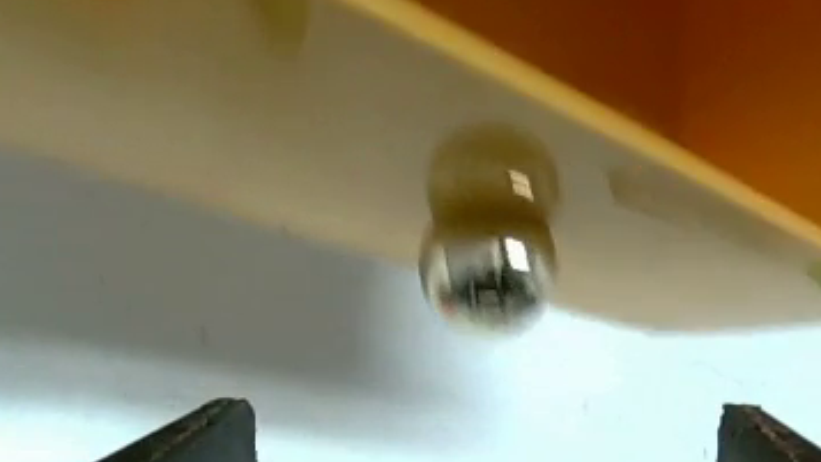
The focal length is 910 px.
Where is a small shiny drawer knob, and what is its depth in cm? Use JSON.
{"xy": [488, 260], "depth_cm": 16.1}
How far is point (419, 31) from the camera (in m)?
0.112
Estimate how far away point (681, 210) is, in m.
0.159
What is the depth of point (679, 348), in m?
0.424
